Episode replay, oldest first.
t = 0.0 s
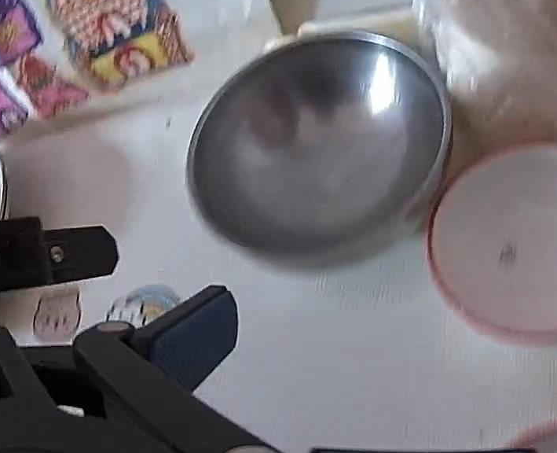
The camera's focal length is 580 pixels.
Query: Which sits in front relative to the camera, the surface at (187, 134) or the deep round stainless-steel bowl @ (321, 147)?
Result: The deep round stainless-steel bowl @ (321, 147).
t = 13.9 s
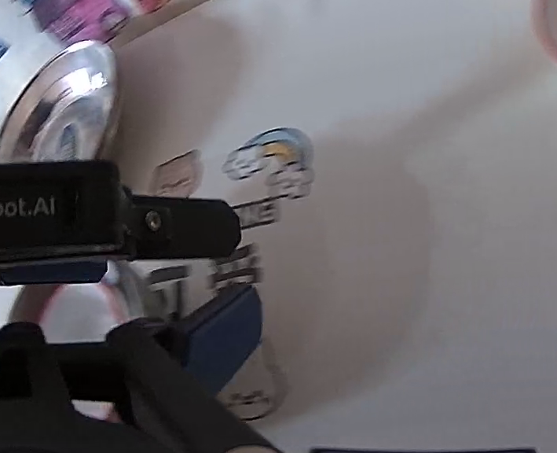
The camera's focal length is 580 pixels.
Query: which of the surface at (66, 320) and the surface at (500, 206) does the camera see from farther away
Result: The surface at (66, 320).
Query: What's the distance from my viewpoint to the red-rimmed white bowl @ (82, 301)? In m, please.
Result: 0.293 meters.
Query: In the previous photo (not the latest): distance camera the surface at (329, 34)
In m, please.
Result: 0.279 meters.
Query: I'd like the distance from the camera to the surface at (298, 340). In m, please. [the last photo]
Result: 0.268 meters.
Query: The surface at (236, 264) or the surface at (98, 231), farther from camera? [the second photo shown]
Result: The surface at (236, 264).
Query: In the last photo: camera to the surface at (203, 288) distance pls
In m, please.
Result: 0.312 meters.
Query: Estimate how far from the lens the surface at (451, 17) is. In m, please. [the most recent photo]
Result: 0.284 meters.
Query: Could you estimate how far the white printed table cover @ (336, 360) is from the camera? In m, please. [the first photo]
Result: 0.260 meters.
